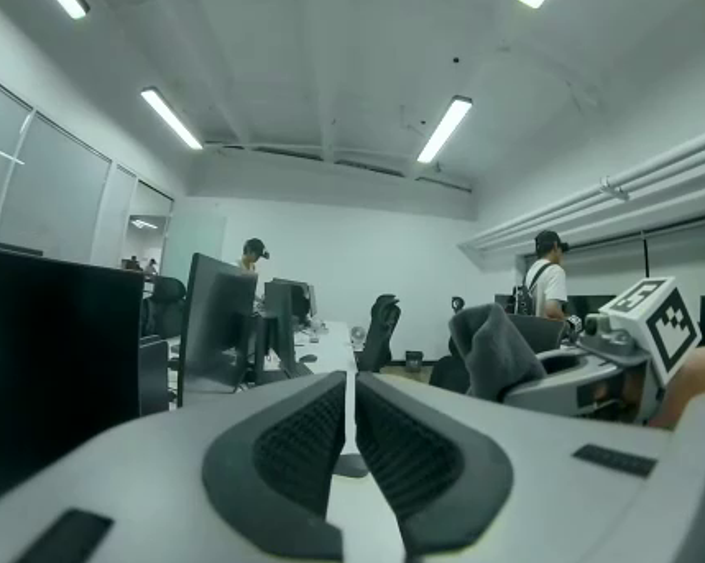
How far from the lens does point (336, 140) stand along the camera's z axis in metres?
3.498

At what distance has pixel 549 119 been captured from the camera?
2.200 metres

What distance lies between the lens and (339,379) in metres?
0.104

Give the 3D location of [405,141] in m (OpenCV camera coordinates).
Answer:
(0.800, -2.095, 3.330)

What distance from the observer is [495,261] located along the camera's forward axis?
3663 mm

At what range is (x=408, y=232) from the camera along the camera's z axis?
153.71 inches

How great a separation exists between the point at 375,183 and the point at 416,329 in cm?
249.9

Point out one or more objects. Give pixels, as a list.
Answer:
- grey cloth (495, 348)

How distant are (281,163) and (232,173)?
887 mm

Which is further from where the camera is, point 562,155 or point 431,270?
point 431,270

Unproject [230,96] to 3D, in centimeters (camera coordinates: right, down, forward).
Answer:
(-166.4, -248.2, 260.4)

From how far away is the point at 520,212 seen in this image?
295.1 centimetres

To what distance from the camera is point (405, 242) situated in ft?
12.718

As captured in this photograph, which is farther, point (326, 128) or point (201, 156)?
point (201, 156)

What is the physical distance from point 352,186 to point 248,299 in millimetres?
3604

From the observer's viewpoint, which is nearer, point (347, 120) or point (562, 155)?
point (562, 155)

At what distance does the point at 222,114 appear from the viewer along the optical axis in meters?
2.930

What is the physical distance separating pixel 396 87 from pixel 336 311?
3.058 meters
